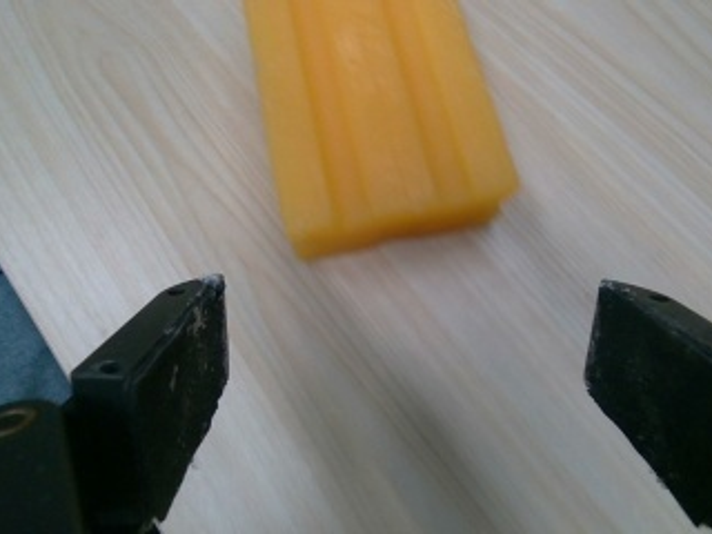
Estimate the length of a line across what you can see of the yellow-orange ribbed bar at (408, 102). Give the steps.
True size ≈ 7.2 cm
Edges: (267, 131), (486, 87)
Size in pixels = sqrt((486 - 267)^2 + (131 - 87)^2) = 223 px
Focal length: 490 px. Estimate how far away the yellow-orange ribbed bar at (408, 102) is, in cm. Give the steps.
Distance from the camera = focal length * true size / size in pixels = 490 * 7.2 / 223 = 15.8 cm
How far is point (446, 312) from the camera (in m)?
0.165
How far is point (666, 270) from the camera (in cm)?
16.9
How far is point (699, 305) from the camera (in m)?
0.166
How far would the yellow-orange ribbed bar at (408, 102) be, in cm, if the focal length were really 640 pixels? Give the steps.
Distance from the camera = focal length * true size / size in pixels = 640 * 7.2 / 223 = 20.7 cm
